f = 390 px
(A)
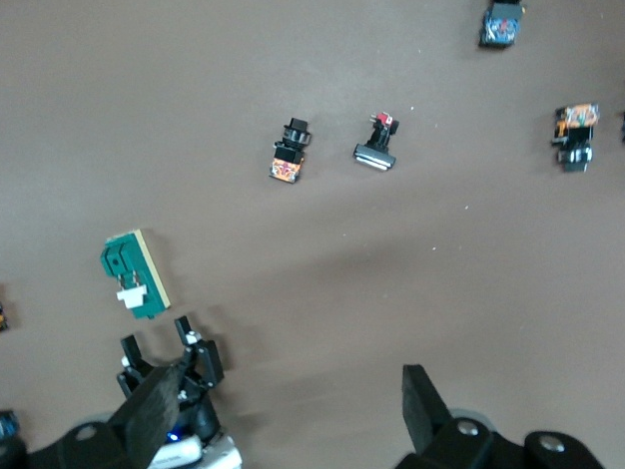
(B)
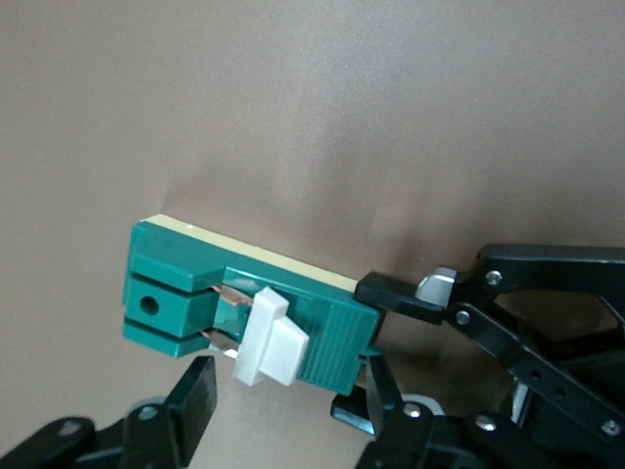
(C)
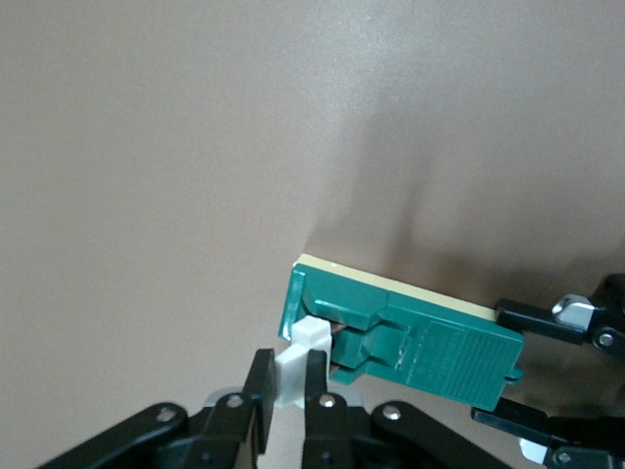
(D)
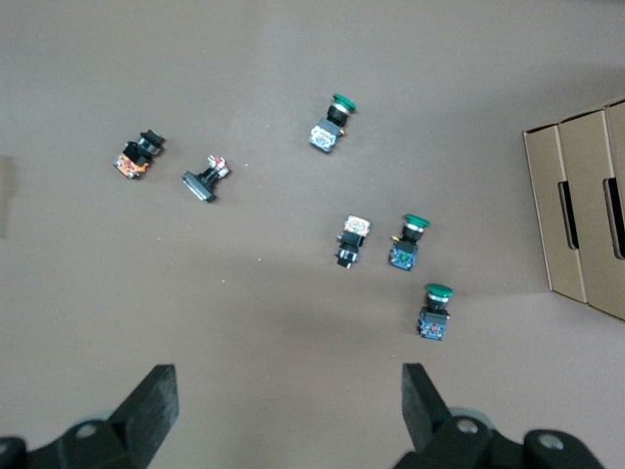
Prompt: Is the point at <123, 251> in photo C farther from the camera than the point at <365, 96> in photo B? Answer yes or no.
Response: Yes.

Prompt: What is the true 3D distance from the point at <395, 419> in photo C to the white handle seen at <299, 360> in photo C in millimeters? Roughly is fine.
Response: 57 mm.

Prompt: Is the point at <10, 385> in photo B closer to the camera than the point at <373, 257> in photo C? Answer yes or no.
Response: No.

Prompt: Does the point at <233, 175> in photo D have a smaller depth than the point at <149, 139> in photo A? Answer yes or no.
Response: No.

